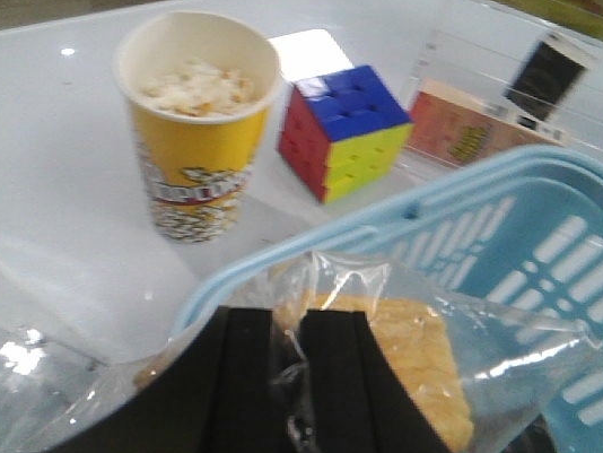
1. how wide the yellow popcorn cup at (195, 123) is?
0.103 m
2. I'd like the real length of the yellow popcorn cup at (195, 123), please.
0.183 m
3. Could you tell me how far apart the yellow popcorn cup at (195, 123) and the golden-brown bread at (417, 360) really are?
0.266 m
4. Of the two, the golden-brown bread at (417, 360) and the yellow popcorn cup at (195, 123), which one is farther back?
The yellow popcorn cup
